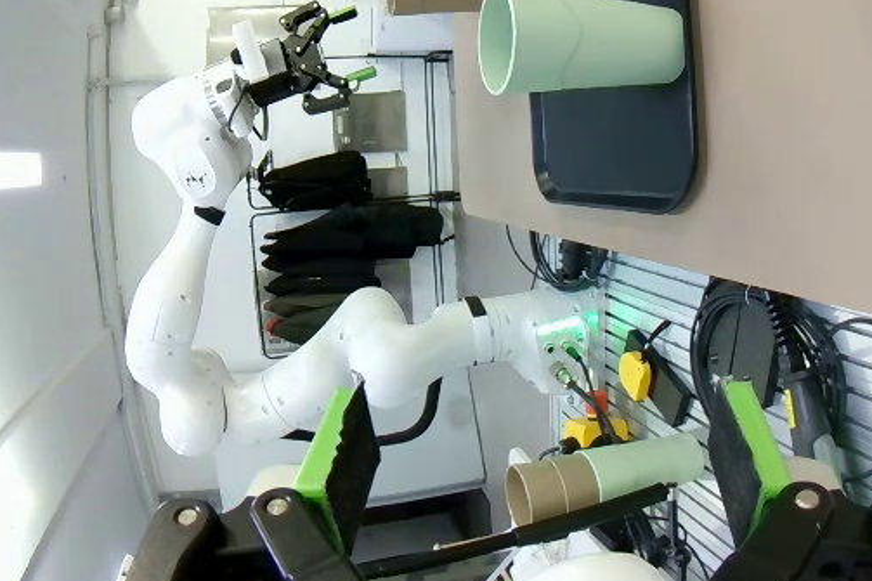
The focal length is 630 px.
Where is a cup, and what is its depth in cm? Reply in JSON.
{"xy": [545, 39], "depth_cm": 43.9}
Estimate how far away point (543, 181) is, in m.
0.785
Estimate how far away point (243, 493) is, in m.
3.918
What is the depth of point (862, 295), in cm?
34.9
